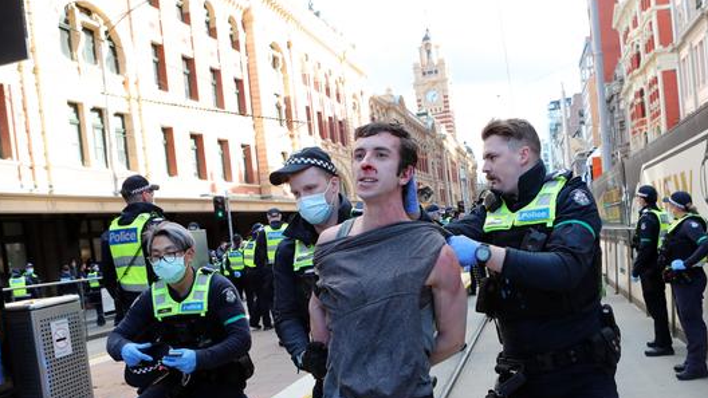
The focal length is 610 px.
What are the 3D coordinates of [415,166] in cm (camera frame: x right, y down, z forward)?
(23, -12, 233)

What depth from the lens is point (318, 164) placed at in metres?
3.23

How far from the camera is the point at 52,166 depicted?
18.9 m

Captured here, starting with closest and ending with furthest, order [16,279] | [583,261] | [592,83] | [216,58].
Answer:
[583,261]
[16,279]
[216,58]
[592,83]

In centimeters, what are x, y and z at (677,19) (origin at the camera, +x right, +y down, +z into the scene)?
(1857, -1031, 3445)

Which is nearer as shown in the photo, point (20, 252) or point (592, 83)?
point (20, 252)

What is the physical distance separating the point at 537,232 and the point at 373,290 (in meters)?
0.97

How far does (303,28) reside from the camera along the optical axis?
40932mm

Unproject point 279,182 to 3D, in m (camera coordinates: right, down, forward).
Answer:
(-0.41, -0.09, 3.40)

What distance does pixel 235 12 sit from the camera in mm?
32470

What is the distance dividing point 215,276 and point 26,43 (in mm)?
3505

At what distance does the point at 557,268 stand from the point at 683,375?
4257 millimetres

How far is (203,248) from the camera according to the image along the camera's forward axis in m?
17.0

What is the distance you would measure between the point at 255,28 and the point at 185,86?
305 inches

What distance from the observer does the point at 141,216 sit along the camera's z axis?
526cm

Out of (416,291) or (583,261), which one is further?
(583,261)

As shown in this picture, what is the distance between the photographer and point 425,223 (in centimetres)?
224

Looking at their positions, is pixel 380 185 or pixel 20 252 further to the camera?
pixel 20 252

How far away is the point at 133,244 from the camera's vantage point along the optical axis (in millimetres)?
5198

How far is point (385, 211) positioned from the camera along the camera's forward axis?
87.5 inches

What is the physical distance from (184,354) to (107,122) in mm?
20440

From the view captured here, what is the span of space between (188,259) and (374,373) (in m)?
2.03

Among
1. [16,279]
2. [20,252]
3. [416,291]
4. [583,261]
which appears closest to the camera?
[416,291]
